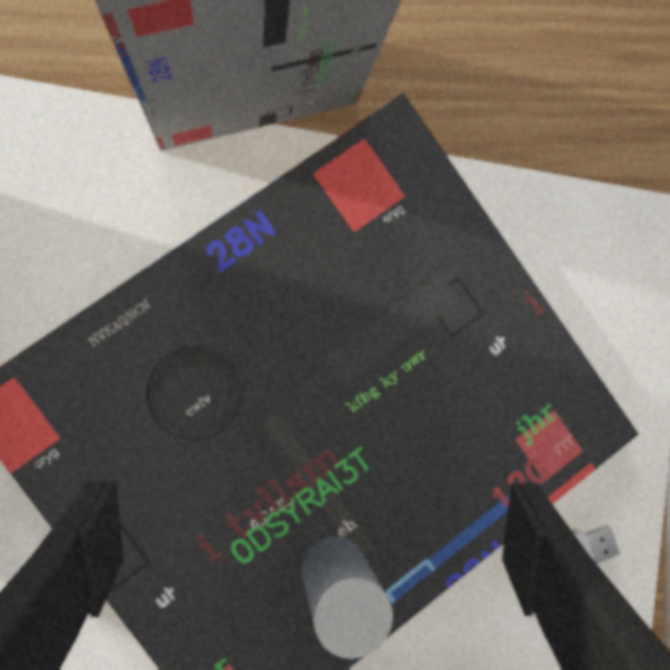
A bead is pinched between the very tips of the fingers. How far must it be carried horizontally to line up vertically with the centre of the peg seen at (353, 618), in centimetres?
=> 4.8
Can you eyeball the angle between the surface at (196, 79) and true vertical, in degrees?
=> 0
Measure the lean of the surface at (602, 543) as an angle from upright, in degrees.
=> 89
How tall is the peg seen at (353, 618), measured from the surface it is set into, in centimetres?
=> 4.7
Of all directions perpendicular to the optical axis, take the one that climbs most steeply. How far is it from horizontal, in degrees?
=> 8
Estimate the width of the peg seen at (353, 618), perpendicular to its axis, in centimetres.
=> 2.4
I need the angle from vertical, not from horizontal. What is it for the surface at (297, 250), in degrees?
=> 90
